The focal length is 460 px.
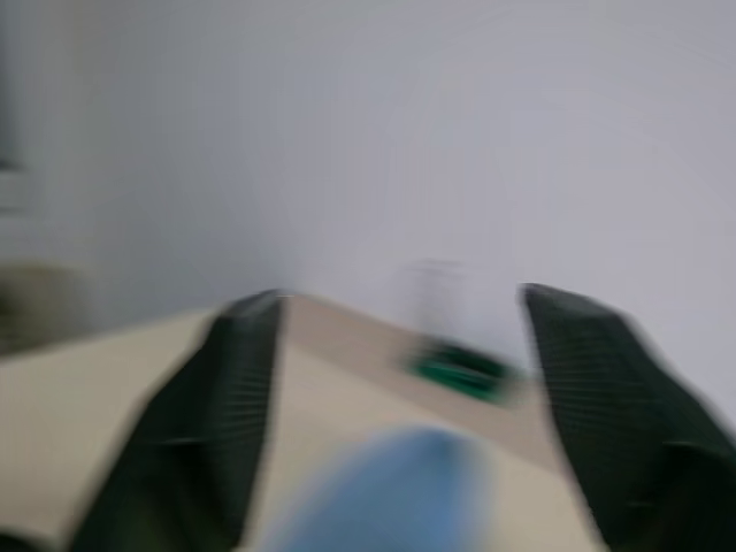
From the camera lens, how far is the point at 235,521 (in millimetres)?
67

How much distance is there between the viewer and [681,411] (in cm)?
6.2

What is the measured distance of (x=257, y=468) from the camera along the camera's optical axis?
2.95 inches

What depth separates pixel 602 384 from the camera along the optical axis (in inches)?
2.71

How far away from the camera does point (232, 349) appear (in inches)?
2.79

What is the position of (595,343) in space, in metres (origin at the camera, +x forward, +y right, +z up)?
(0.071, 0.037, -0.011)

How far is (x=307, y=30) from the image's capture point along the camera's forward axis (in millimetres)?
827

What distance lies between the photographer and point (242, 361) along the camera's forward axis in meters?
0.072

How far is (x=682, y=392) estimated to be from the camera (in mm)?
63

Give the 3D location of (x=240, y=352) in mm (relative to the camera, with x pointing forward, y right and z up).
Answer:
(72, -19, -12)

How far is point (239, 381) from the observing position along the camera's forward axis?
0.070m

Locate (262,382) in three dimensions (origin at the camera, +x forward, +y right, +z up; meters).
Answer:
(0.082, -0.018, -0.019)
